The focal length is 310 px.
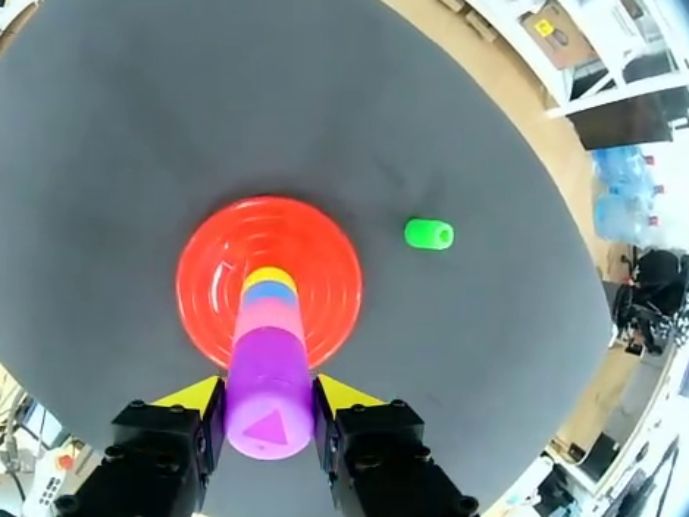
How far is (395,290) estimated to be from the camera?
313 millimetres

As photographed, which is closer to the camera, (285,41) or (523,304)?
(285,41)

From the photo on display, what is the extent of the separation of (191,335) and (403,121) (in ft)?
0.964

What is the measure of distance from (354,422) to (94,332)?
0.990 feet

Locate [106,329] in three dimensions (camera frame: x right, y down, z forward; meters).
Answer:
(-0.236, 0.073, 0.240)

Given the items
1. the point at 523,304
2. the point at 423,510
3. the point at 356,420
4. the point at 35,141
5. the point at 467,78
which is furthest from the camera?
the point at 523,304

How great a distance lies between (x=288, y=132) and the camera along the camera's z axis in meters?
0.269

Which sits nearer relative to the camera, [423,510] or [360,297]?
[423,510]

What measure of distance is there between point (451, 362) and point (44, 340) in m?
0.481

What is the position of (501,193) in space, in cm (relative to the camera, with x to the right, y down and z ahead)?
(19.4, -7.8, 33.8)

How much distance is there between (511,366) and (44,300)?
0.595 m

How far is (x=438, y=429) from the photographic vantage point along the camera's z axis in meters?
0.357

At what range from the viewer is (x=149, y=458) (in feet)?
0.180

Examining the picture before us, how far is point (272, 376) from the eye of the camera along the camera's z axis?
100 mm

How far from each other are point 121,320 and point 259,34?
1.074 feet

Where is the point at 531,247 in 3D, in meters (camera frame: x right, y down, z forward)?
(0.251, -0.016, 0.360)

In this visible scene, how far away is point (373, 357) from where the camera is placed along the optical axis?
1.038 ft

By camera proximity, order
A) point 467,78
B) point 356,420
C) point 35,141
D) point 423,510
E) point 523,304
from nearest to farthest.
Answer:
point 423,510, point 356,420, point 35,141, point 467,78, point 523,304

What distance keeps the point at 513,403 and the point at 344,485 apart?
17.81 inches

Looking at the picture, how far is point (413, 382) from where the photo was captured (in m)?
0.334

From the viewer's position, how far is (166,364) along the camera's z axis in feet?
0.856

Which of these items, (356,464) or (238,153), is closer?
(356,464)

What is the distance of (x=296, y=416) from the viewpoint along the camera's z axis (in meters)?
0.094
